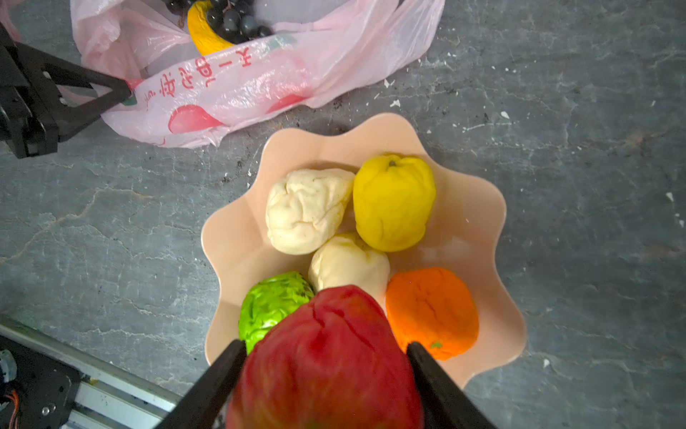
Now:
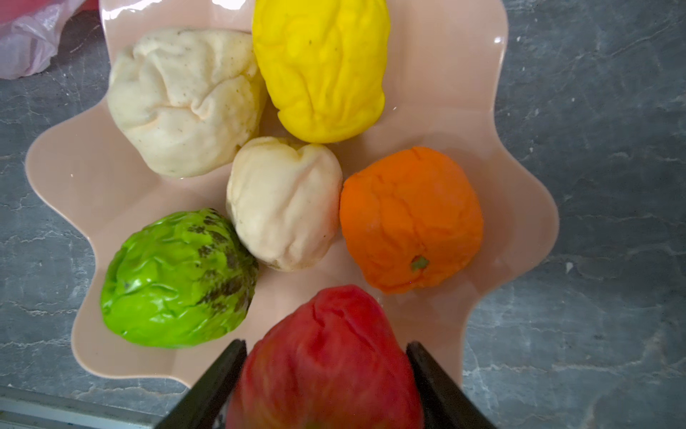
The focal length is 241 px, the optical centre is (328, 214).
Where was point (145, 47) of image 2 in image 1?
[294, 186]
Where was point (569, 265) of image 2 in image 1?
[546, 362]
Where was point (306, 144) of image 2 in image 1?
[371, 248]
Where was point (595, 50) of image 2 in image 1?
[576, 208]
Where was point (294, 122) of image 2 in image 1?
[369, 238]
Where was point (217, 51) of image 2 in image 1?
[331, 191]
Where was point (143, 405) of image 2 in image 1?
hidden
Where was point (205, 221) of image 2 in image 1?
[304, 287]
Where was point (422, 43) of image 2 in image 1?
[453, 200]
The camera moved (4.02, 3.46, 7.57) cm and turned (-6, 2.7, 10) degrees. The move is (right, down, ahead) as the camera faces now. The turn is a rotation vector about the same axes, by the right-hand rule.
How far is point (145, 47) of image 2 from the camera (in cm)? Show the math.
Match in image 1: (294, 186)
Lens distortion: small, but non-square pixels can throw off triangulation
Depth by eye ~ 10.4 cm
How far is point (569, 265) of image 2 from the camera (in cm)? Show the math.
Match in image 1: (546, 362)
Lens distortion: small, but non-square pixels can throw off triangulation
Depth by eye ~ 16.9 cm
